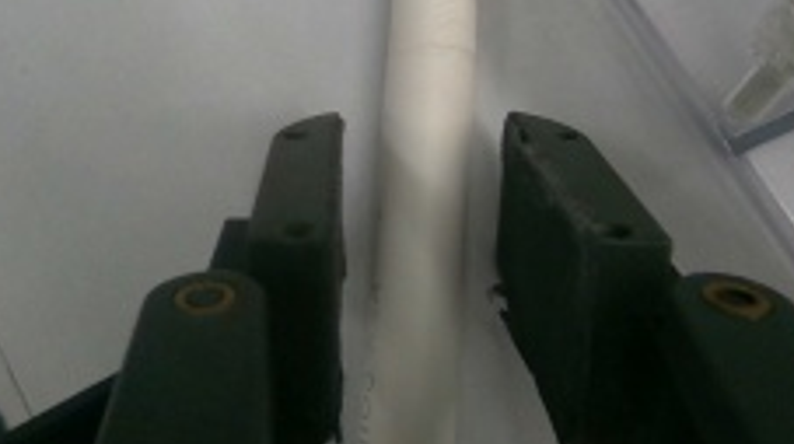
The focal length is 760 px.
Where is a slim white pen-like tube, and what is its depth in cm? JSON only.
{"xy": [403, 442], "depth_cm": 9.6}
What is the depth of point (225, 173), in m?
0.114
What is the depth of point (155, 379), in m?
0.058
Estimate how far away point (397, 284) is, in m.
0.102
